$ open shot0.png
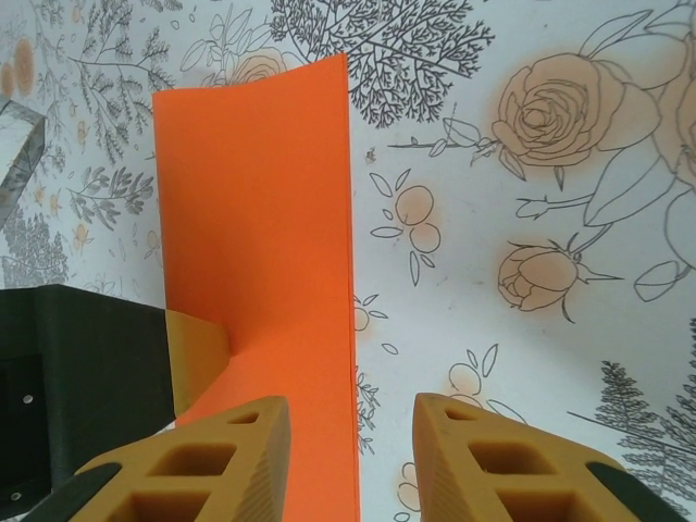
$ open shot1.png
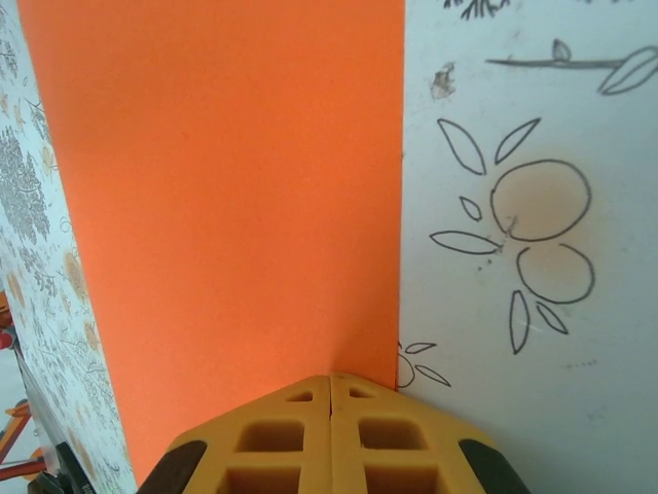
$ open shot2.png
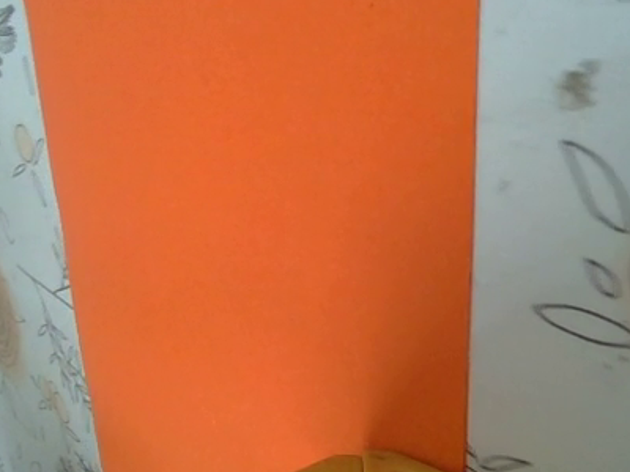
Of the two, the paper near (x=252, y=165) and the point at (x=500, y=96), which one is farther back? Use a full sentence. Checking the paper near (x=252, y=165) against the point at (x=500, y=96), the farther from the camera turns out to be the paper near (x=252, y=165).
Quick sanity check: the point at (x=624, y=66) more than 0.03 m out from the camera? yes
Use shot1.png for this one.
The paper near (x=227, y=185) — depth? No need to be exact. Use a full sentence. From the look of it, the paper near (x=227, y=185) is 0.10 m from the camera.
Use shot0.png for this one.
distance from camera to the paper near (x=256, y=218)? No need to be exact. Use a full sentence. The distance from the camera to the paper near (x=256, y=218) comes out to 0.17 m.
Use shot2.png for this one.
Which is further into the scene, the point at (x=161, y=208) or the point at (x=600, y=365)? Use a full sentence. Ranking the point at (x=161, y=208) and the point at (x=600, y=365) by depth, the farther comes out as the point at (x=161, y=208).
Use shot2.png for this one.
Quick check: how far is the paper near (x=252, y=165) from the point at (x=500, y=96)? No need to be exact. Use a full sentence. Taking depth into account, the paper near (x=252, y=165) and the point at (x=500, y=96) are 0.04 m apart.
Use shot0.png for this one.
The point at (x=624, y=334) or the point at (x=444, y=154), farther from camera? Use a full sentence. Checking the point at (x=624, y=334) against the point at (x=444, y=154), the farther from the camera turns out to be the point at (x=444, y=154).
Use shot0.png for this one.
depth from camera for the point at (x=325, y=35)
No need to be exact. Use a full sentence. Looking through the camera, the point at (x=325, y=35) is about 0.14 m away.
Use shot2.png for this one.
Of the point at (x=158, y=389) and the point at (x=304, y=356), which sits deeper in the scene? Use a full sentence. Comparing the point at (x=304, y=356) and the point at (x=158, y=389), the more distant object is the point at (x=158, y=389).
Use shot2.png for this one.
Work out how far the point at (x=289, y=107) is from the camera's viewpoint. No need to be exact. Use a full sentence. Seen from the camera, the point at (x=289, y=107) lies at a depth of 0.09 m.
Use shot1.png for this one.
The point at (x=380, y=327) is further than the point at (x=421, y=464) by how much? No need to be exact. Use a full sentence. Taking the point at (x=421, y=464) as the reference, the point at (x=380, y=327) is farther away by 0.02 m.
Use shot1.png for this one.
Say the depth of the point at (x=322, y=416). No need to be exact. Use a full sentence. The picture puts the point at (x=322, y=416) at a depth of 0.07 m.
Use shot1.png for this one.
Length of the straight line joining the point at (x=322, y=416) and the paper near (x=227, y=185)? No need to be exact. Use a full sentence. The paper near (x=227, y=185) lies at a distance from the point at (x=322, y=416) of about 0.06 m.
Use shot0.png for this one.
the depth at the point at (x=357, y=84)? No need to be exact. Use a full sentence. The point at (x=357, y=84) has a depth from the camera of 0.13 m.
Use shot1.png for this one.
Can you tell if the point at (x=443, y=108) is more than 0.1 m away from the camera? no
